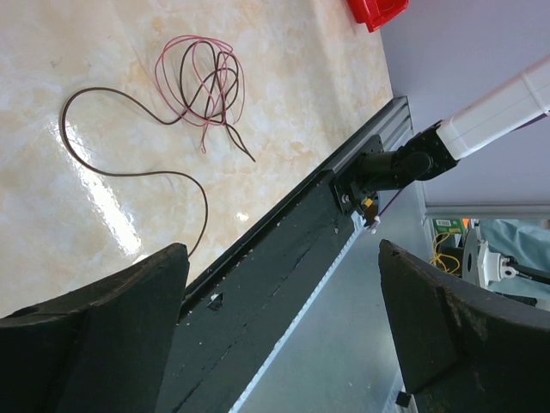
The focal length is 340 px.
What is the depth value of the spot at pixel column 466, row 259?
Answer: Somewhere near 92.8 cm.
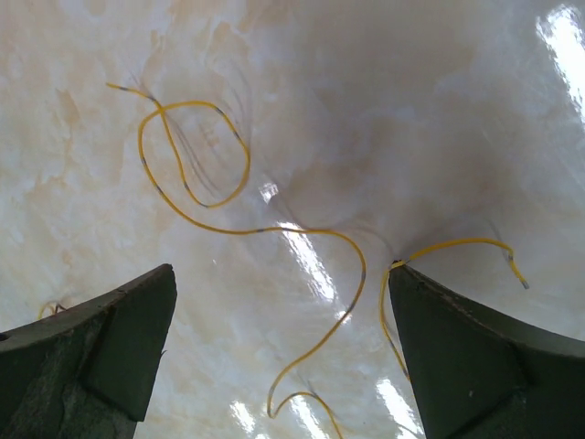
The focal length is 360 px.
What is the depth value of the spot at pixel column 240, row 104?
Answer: Somewhere near 15.7 cm.
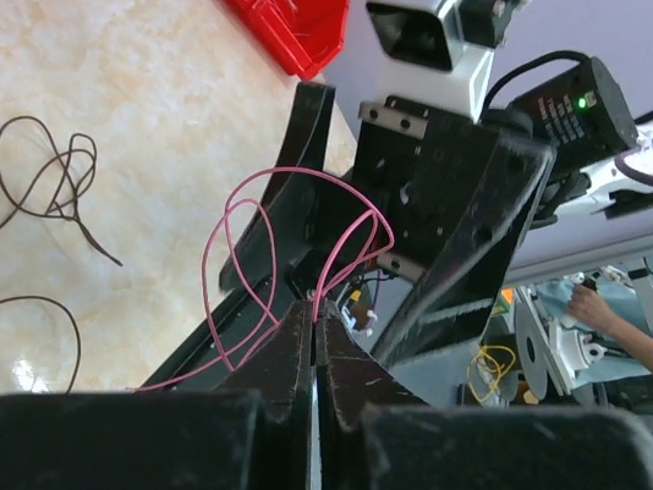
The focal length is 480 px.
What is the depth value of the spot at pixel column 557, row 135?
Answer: Somewhere near 26.8 cm.
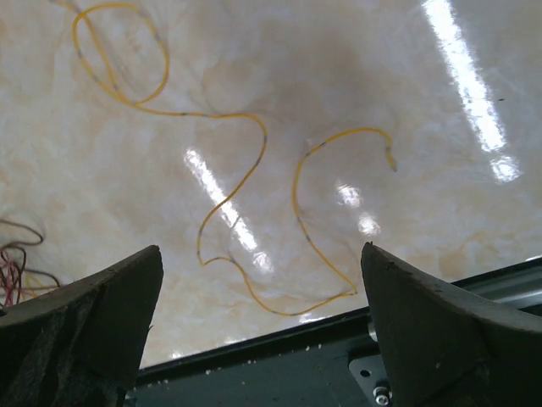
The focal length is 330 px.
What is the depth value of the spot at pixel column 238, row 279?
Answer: Somewhere near 24.2 cm.
